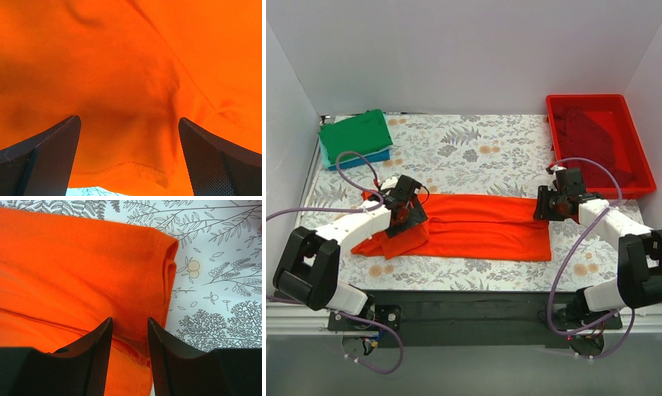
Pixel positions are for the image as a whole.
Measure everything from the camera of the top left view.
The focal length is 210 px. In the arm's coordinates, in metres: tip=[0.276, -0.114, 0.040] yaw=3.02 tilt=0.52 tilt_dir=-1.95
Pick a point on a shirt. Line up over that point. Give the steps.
Shirt: pixel (123, 48)
Going straight down, the gripper lands at: (125, 114)
Gap right in the picture ≈ -0.001 m
Gap up in the picture ≈ 0.051 m
Picture right, in the arm's axes = (cos(yaw), sin(yaw)) = (cos(3.02), sin(3.02)) = (-0.993, 0.121)
Picture up, in the arm's axes = (-sin(yaw), cos(yaw)) = (-0.121, -0.993)
Move = gap right × picture right + gap up × picture up = -0.001 × (-0.993, 0.121) + 0.051 × (-0.121, -0.993) = (-0.005, -0.051) m
Target = tip + move = (0.276, -0.114) + (-0.005, -0.051) = (0.271, -0.165) m
Distance to move = √((-0.005)² + (-0.051)²) = 0.051 m
Lined up already (within 0.02 m)? 0.051 ≥ 0.02, so no
